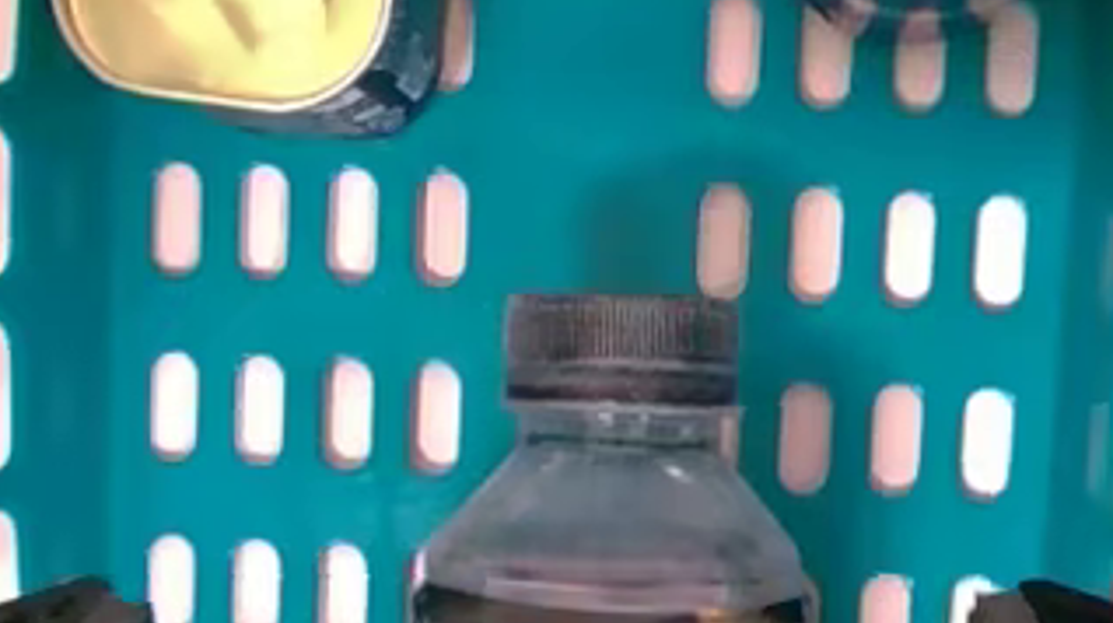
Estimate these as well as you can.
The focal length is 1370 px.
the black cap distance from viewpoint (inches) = 9
